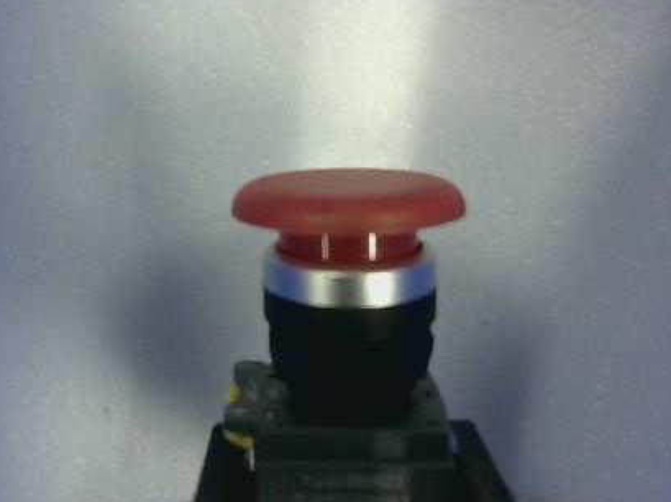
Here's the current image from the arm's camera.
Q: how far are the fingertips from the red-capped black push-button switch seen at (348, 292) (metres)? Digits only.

0.051

